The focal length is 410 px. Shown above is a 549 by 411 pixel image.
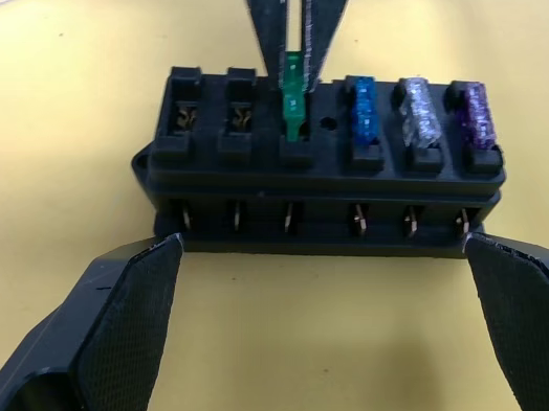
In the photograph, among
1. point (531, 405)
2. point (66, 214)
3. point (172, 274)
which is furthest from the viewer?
point (66, 214)

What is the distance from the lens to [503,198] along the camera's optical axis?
129 millimetres

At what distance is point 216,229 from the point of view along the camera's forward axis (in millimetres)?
109

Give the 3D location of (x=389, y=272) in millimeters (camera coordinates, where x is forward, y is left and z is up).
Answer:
(118, -33, -19)

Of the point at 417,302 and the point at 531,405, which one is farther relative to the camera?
the point at 417,302

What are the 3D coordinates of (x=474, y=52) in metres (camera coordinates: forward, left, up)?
(0.166, -0.081, 0.062)

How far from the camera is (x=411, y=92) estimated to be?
10.8 centimetres

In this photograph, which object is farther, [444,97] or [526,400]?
[444,97]

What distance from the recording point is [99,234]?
4.84 inches

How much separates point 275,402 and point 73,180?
0.298 ft

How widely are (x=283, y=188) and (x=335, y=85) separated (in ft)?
0.12

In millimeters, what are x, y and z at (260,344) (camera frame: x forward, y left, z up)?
(106, 4, -36)

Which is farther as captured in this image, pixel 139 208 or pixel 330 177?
pixel 139 208

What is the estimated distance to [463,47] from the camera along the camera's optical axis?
168 millimetres

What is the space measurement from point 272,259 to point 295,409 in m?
0.04

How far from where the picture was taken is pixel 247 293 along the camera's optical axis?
0.11 metres

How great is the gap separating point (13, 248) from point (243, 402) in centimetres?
8.0

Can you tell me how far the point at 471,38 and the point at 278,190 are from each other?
12.5 centimetres

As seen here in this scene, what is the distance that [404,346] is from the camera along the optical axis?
105mm

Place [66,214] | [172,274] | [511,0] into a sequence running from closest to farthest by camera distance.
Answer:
[172,274]
[66,214]
[511,0]

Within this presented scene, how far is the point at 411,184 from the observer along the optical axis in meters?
0.10

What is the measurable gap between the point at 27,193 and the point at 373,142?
0.345ft

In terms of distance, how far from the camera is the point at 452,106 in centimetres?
11.4
